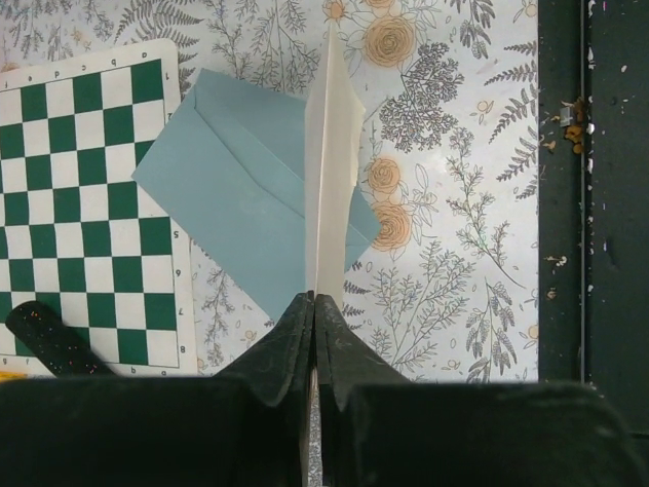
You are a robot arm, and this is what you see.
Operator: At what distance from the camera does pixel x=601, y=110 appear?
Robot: 30.9 centimeters
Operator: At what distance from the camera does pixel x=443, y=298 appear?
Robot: 34.9 centimeters
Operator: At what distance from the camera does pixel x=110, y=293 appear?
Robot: 44.9 centimeters
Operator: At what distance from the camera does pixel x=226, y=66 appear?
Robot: 39.7 centimeters
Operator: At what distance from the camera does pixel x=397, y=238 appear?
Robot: 35.8 centimeters
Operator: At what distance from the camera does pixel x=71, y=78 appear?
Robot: 45.1 centimeters
